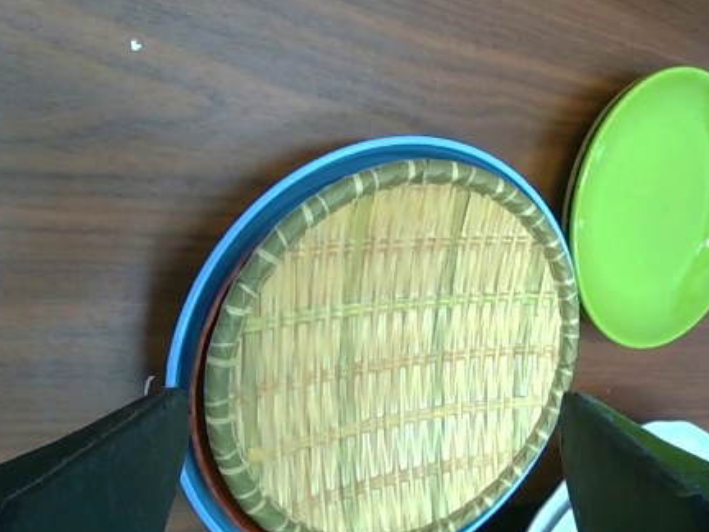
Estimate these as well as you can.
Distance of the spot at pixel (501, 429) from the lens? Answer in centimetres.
30.4 centimetres

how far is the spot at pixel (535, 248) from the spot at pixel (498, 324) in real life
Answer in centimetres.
3.9 centimetres

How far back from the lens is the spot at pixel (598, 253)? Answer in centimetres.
32.9 centimetres

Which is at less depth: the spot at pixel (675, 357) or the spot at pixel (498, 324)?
the spot at pixel (498, 324)

